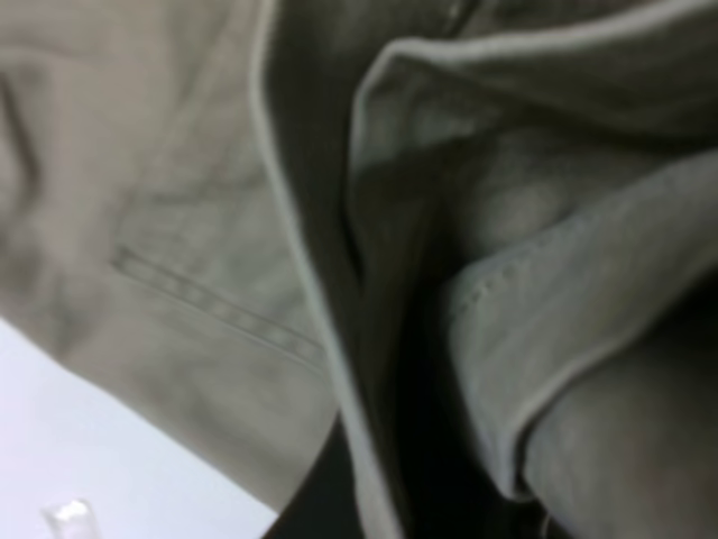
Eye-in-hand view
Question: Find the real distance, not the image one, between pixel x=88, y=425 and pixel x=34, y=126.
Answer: Around 9.1 centimetres, point to point.

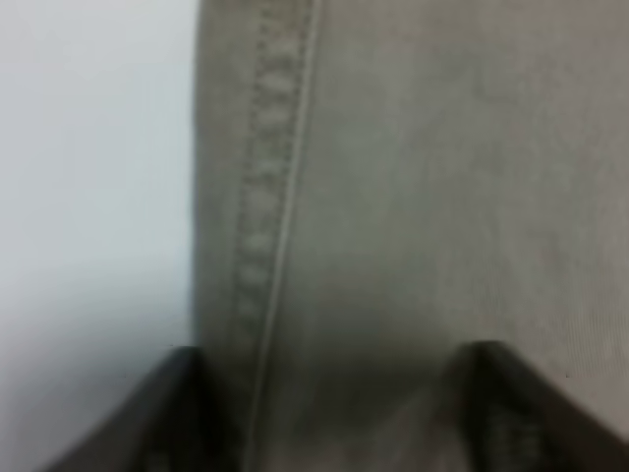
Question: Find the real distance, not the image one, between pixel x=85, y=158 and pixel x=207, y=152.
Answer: Around 2.1 centimetres, point to point.

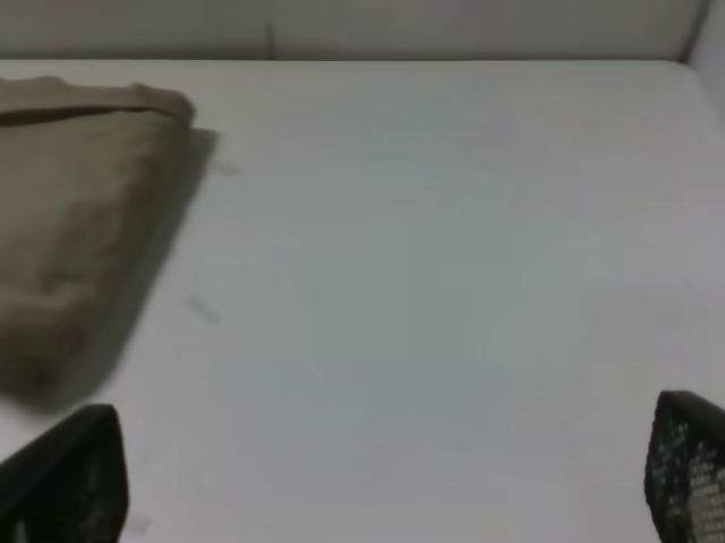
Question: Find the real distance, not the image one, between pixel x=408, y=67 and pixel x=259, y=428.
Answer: Around 39.9 centimetres, point to point.

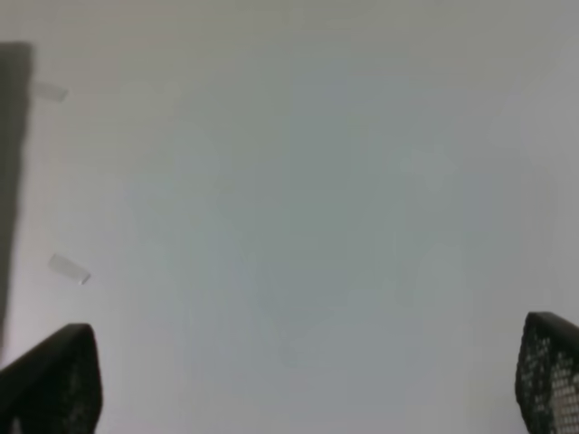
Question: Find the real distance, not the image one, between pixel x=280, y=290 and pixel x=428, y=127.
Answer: Around 16.1 centimetres, point to point.

